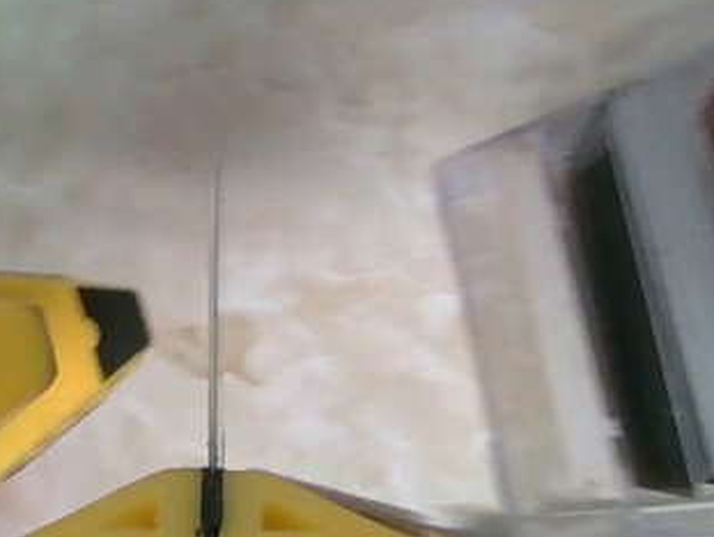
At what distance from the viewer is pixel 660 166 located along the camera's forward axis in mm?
208

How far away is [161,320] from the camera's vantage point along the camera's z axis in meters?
0.37

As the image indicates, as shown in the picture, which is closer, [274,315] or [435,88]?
[435,88]

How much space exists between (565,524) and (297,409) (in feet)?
0.33

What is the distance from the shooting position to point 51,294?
0.21 m

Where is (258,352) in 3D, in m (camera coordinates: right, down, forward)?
(-0.038, 0.031, 0.346)

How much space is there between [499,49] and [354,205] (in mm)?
73

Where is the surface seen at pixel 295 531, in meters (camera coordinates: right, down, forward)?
(-0.006, 0.022, 0.080)

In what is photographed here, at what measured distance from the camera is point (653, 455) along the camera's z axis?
21.6cm

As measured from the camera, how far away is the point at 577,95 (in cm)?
28.9

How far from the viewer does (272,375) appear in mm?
342

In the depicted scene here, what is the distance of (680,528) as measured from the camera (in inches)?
10.27

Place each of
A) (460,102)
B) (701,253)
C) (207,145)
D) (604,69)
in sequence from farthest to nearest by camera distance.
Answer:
(207,145), (460,102), (604,69), (701,253)

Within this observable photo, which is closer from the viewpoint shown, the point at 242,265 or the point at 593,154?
the point at 593,154

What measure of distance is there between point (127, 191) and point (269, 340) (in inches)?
4.05

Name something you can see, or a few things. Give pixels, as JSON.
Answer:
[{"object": "clear slotted stand", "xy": [508, 354]}]

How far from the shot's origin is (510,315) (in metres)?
0.29

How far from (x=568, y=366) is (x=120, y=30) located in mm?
272
